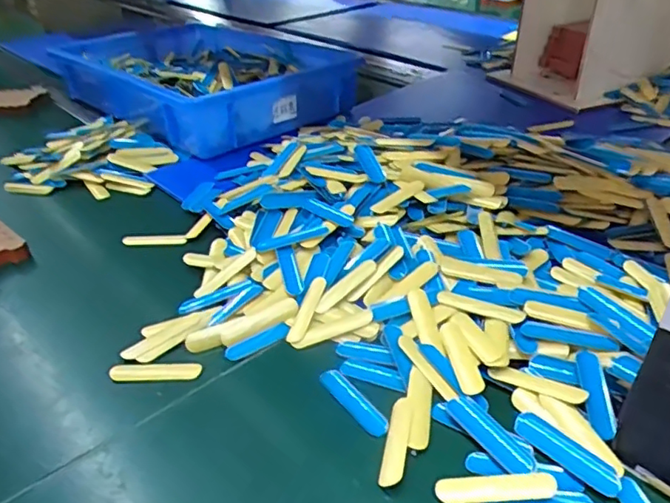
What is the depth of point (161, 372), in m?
0.400
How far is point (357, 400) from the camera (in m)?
0.371
